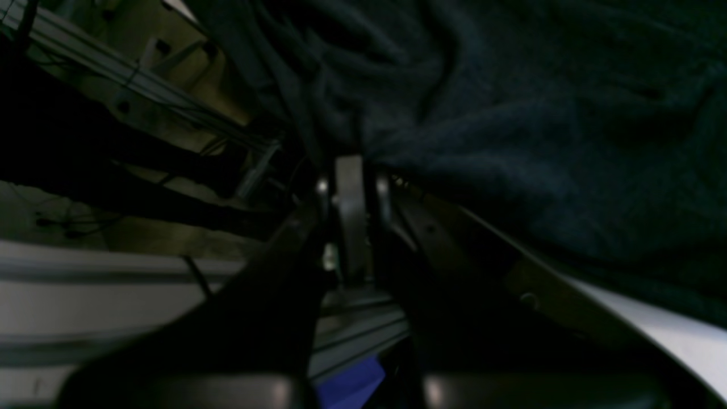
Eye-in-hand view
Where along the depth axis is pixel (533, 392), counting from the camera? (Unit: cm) 3.5
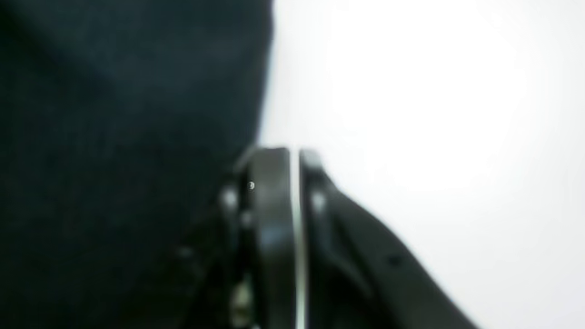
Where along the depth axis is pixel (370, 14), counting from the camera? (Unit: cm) 19.1
